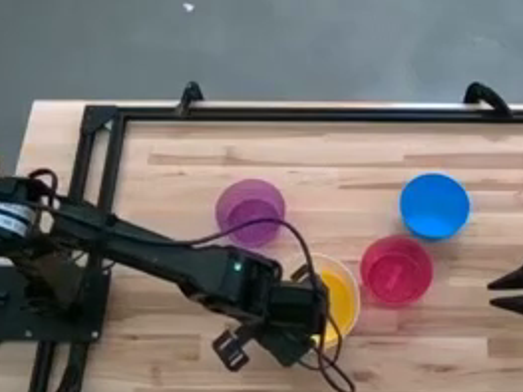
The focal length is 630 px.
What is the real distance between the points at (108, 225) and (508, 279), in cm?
55.7
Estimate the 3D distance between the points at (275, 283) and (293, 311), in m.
0.043
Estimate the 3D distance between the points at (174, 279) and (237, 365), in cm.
21.4
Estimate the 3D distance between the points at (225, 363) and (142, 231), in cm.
27.2
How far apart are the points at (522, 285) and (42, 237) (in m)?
0.651
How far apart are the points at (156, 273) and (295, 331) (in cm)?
22.2
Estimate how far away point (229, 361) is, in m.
0.887
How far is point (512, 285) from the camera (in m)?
0.938
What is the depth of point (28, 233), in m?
0.694
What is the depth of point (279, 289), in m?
0.779
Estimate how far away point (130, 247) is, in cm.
68.9
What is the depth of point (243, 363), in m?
0.890
